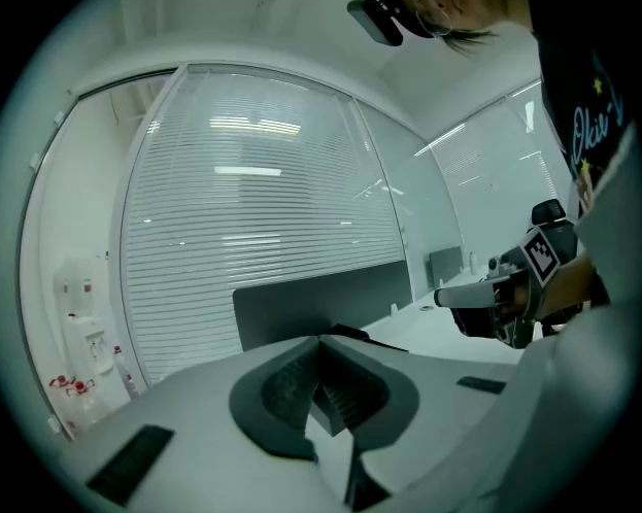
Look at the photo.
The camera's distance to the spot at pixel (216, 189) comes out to 0.44 m.
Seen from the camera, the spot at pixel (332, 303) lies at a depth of 0.53 m.
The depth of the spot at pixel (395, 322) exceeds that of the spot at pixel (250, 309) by 0.18 m.
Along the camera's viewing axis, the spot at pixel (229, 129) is 0.48 m out.
